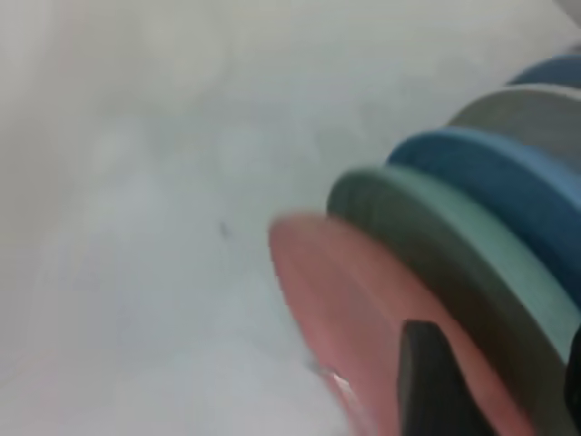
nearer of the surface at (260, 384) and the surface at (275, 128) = surface at (260, 384)
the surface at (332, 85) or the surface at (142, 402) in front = surface at (142, 402)
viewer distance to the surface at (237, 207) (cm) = 40.8
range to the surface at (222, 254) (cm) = 39.7
